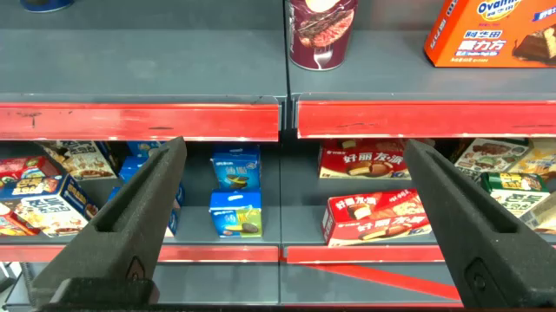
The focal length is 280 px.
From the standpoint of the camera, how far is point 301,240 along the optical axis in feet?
1.908

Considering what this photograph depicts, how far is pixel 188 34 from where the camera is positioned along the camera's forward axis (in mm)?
393

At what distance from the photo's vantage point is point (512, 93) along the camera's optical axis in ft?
0.935

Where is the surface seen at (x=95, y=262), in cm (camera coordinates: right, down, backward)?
(-4.2, 2.5, -6.6)

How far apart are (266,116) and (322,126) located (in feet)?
0.196

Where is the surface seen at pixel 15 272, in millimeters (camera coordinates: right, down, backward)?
(-814, 366, -884)

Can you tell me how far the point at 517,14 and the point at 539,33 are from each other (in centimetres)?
3.9

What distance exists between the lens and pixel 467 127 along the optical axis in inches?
11.60

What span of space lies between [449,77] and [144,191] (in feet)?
1.070

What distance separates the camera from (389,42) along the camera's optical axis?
344mm

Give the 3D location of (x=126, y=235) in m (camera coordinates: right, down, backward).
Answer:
(-0.039, 0.021, -0.074)

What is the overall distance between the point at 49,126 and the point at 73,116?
0.103ft

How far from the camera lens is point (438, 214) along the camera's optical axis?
0.098 m

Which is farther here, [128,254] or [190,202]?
[190,202]

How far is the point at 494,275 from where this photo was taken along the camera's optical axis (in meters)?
0.071

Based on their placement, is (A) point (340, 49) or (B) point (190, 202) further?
(B) point (190, 202)

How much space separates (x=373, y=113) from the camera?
0.948 feet

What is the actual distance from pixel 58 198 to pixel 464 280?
1.983ft

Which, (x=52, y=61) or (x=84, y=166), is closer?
(x=52, y=61)

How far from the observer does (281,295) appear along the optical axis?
0.814 meters

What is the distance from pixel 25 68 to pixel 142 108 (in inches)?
6.77

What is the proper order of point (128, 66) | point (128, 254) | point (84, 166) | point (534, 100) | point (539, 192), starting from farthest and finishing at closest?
point (84, 166), point (539, 192), point (128, 66), point (534, 100), point (128, 254)

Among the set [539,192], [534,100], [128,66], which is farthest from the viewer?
[539,192]
